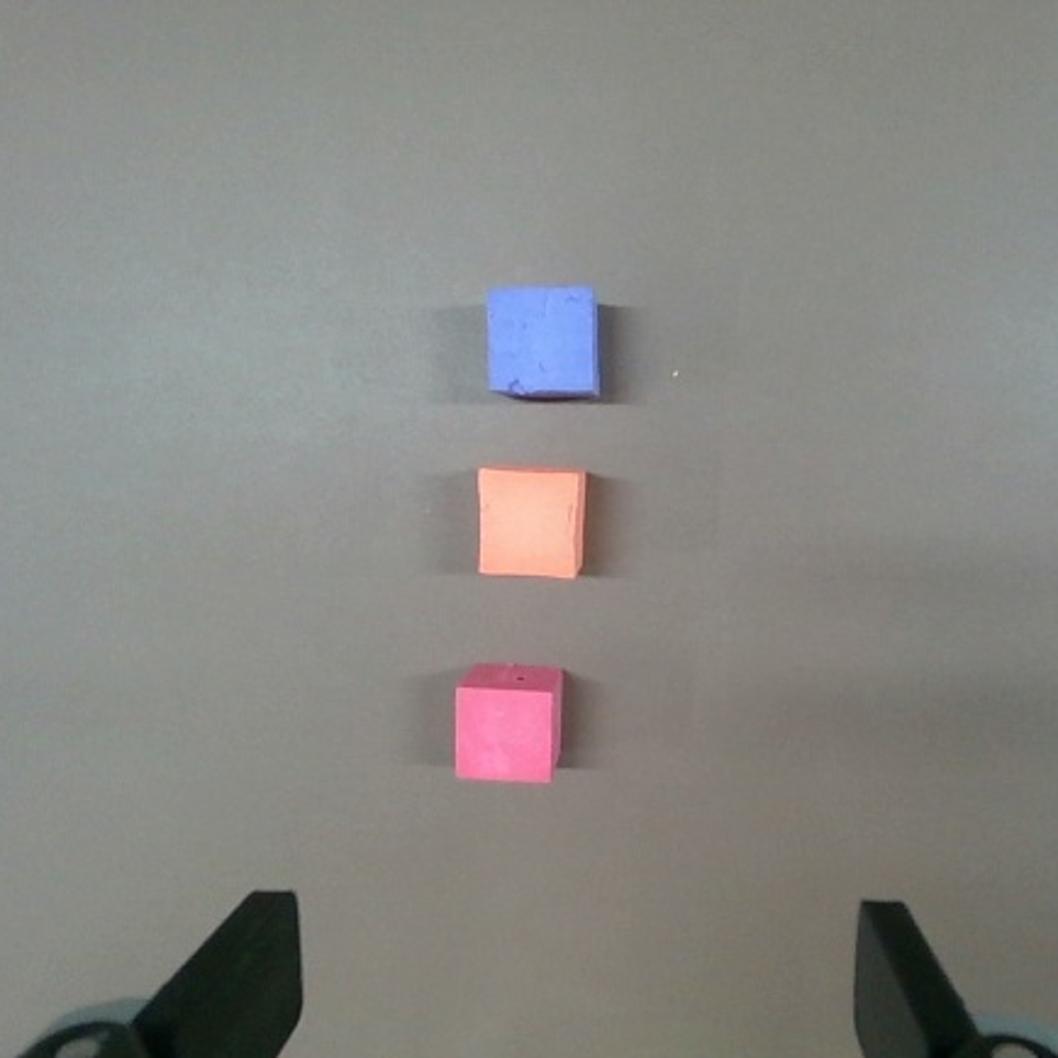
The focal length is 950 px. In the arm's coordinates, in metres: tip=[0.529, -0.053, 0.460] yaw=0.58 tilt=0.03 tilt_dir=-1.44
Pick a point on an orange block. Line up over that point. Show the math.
Orange block: at (530, 505)
Where the gripper would land: (634, 606)
Offset right in the picture ≈ -0.059 m
Offset up in the picture ≈ 0.069 m
Picture right, in the arm's axes = (cos(yaw), sin(yaw)) = (cos(0.58), sin(0.58)) = (0.836, 0.548)
Picture up, in the arm's axes = (-sin(yaw), cos(yaw)) = (-0.548, 0.836)
Move = offset right · picture right + offset up · picture up = -0.059 · (0.836, 0.548) + 0.069 · (-0.548, 0.836) = (-0.087, 0.025) m
Target = tip + move = (0.529, -0.053) + (-0.087, 0.025) = (0.442, -0.028) m
Distance to move = √((-0.087)² + 0.025²) = 0.091 m
Lined up already (within 0.02 m)? 0.091 ≥ 0.02, so no
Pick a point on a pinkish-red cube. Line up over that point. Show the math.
Pinkish-red cube: at (510, 705)
Where the gripper would land: (634, 606)
Offset right in the picture ≈ -0.076 m
Offset up in the picture ≈ -0.053 m
Picture right, in the arm's axes = (cos(yaw), sin(yaw)) = (cos(0.58), sin(0.58)) = (0.836, 0.548)
Picture up, in the arm's axes = (-sin(yaw), cos(yaw)) = (-0.548, 0.836)
Move = offset right · picture right + offset up · picture up = -0.076 · (0.836, 0.548) + (-0.053) · (-0.548, 0.836) = (-0.034, -0.086) m
Target = tip + move = (0.529, -0.053) + (-0.034, -0.086) = (0.495, -0.139) m
Distance to move = √((-0.034)² + (-0.086)²) = 0.092 m
Lined up already (within 0.02 m)? 0.092 ≥ 0.02, so no
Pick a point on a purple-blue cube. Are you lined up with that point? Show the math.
Purple-blue cube: at (542, 327)
Where the gripper would land: (634, 606)
Offset right in the picture ≈ -0.048 m
Offset up in the picture ≈ 0.171 m
Picture right, in the arm's axes = (cos(yaw), sin(yaw)) = (cos(0.58), sin(0.58)) = (0.836, 0.548)
Picture up, in the arm's axes = (-sin(yaw), cos(yaw)) = (-0.548, 0.836)
Move = offset right · picture right + offset up · picture up = -0.048 · (0.836, 0.548) + 0.171 · (-0.548, 0.836) = (-0.134, 0.117) m
Target = tip + move = (0.529, -0.053) + (-0.134, 0.117) = (0.395, 0.064) m
Distance to move = √((-0.134)² + 0.117²) = 0.178 m
Lined up (within 0.02 m)? 0.178 ≥ 0.02, so no
